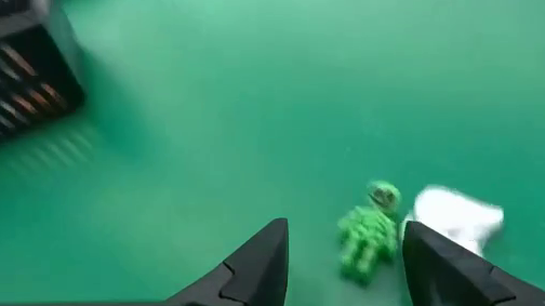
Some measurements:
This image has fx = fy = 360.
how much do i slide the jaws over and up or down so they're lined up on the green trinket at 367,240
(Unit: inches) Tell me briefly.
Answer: Adjust 0.4 inches to the right and 0.5 inches down.
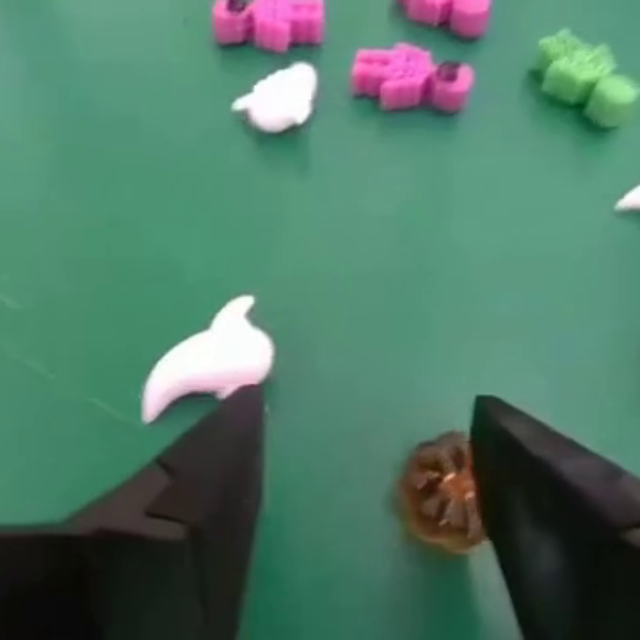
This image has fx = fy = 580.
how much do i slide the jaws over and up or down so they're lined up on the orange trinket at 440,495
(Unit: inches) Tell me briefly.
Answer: Adjust 0.6 inches to the right and 0.9 inches down.
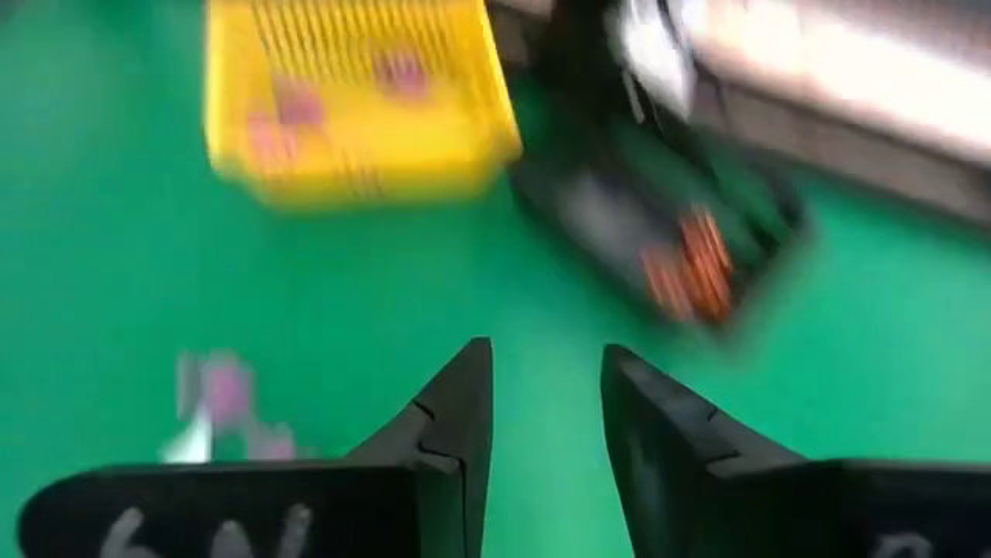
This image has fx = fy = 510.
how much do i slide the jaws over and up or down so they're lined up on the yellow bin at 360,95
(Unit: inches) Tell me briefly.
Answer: Adjust 3.9 inches to the left and 2.1 inches up.
